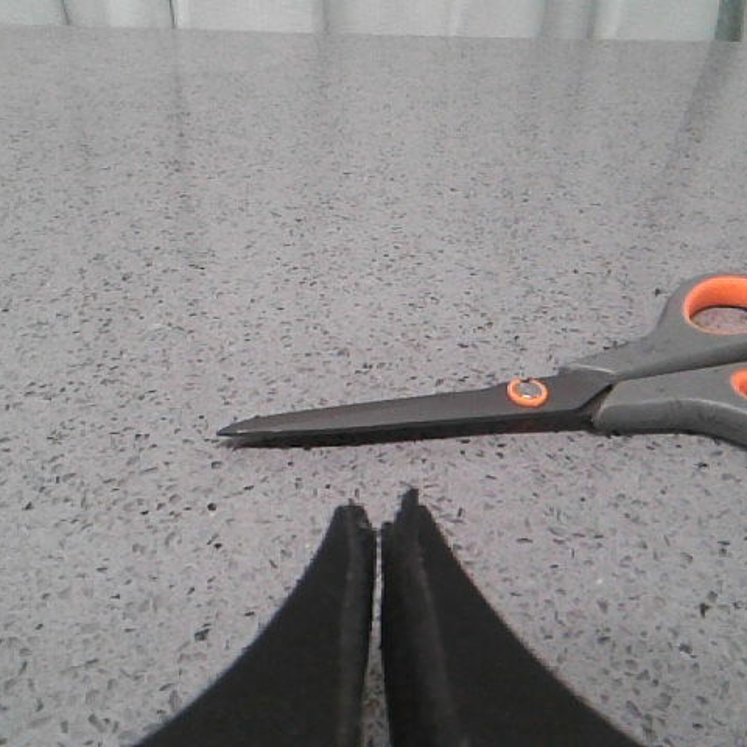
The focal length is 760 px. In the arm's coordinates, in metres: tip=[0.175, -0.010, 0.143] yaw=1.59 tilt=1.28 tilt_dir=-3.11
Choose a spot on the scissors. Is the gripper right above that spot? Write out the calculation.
Scissors: at (617, 394)
Spot straight below the gripper: (381, 711)
Gap right in the image ≈ 0.064 m
Gap up in the image ≈ 0.085 m
Image right, in the arm's axes = (cos(yaw), sin(yaw)) = (cos(1.59), sin(1.59)) = (-0.019, 1.000)
Image up, in the arm's axes = (-sin(yaw), cos(yaw)) = (-1.000, -0.019)
Move = gap right * image right + gap up * image up = 0.064 * (-0.019, 1.000) + 0.085 * (-1.000, -0.019) = (-0.086, 0.062) m
Target = tip + move = (0.175, -0.010) + (-0.086, 0.062) = (0.089, 0.052) m
Distance to move = sqrt((-0.086)^2 + 0.062^2) = 0.106 m
Lined up (within 0.02 m)? 0.106 >= 0.02, so no
